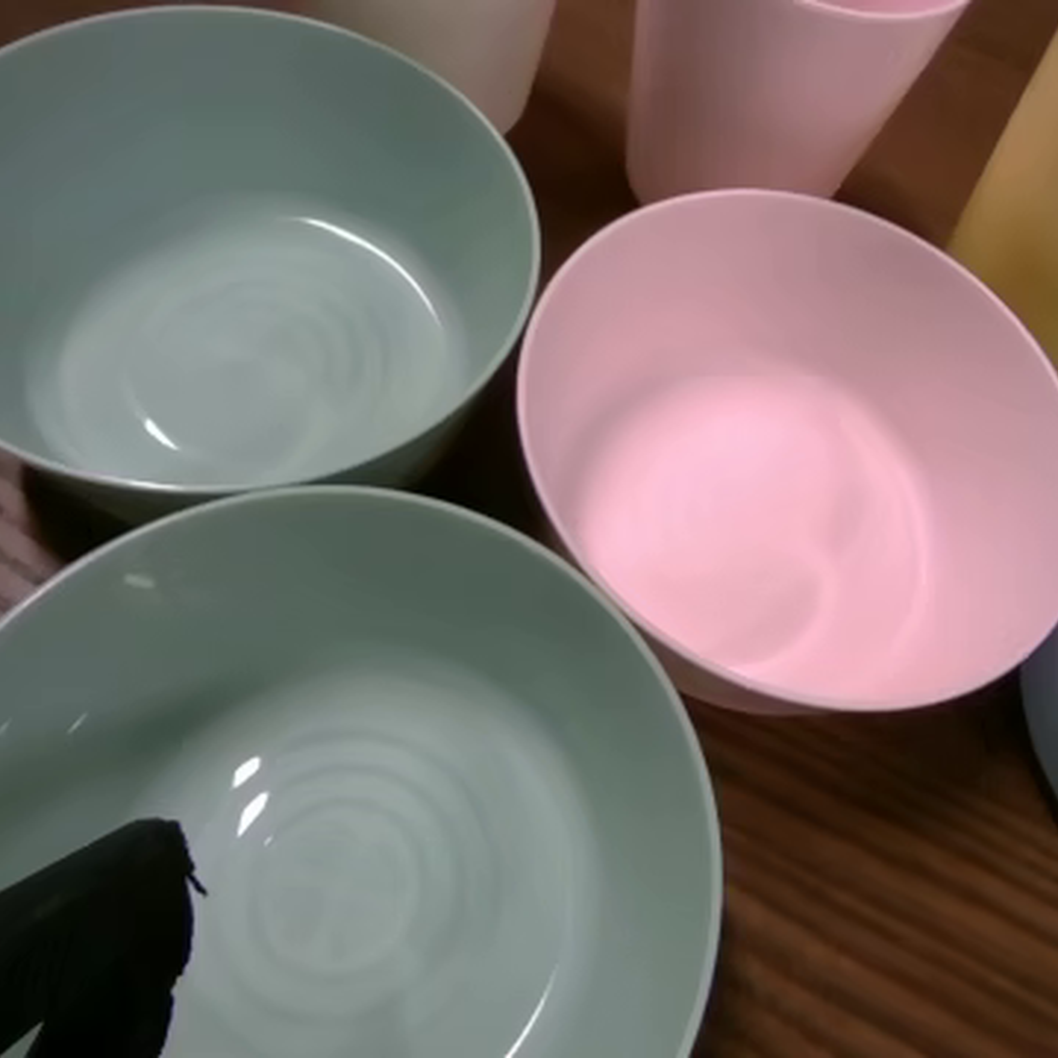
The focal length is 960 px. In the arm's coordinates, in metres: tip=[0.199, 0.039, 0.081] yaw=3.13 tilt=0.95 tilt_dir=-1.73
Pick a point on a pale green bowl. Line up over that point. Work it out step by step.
Pale green bowl: at (321, 674)
Going straight down, the gripper lands at: (540, 938)
Gap right in the picture: about -0.047 m
Gap up in the picture: about 0.046 m
Picture right, in the arm's axes = (cos(yaw), sin(yaw)) = (cos(3.13), sin(3.13)) = (-1.000, 0.012)
Picture up, in the arm's axes = (-sin(yaw), cos(yaw)) = (-0.012, -1.000)
Move = gap right * picture right + gap up * picture up = -0.047 * (-1.000, 0.012) + 0.046 * (-0.012, -1.000) = (0.046, -0.047) m
New position = tip + move = (0.199, 0.039) + (0.046, -0.047) = (0.245, -0.008) m
Length of the move = sqrt(0.046^2 + (-0.047)^2) = 0.066 m
Lined up to begin with (within 0.02 m)? 0.066 >= 0.02, so no
